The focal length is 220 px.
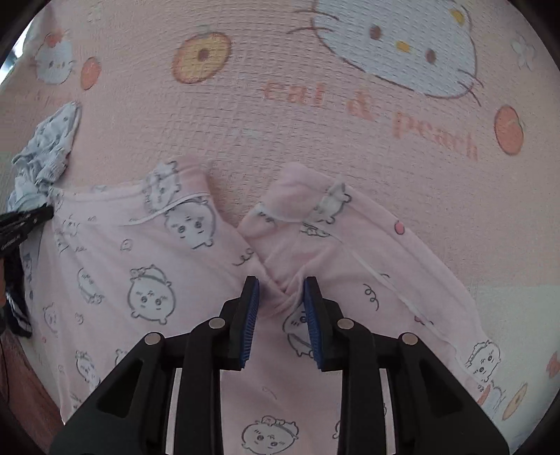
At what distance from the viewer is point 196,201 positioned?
131 mm

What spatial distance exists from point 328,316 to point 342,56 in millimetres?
219

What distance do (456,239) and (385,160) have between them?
0.10 metres

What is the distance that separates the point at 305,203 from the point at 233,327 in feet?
0.29

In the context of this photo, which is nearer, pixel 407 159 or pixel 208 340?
pixel 208 340

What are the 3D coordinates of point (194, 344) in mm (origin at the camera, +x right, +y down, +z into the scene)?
(-30, 40, 65)

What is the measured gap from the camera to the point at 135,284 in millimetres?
131

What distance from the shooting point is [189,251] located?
13.1 cm

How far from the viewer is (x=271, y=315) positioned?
128mm

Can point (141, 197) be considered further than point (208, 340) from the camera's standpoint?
Yes

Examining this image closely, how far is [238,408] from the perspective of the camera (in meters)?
0.11

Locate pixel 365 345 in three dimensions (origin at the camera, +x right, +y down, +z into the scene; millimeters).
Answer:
(30, 40, 64)

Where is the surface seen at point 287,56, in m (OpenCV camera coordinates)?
(0.007, -0.161, 0.151)

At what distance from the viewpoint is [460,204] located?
5.69 inches

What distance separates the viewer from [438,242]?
14.2cm

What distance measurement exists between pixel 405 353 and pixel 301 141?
147 millimetres

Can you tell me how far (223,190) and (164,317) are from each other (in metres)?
0.10

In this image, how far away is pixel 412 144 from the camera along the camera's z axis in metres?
0.15

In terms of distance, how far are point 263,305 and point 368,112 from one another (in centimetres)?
17.0

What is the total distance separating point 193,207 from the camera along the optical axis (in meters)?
0.13

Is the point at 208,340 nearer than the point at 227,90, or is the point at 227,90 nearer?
the point at 208,340
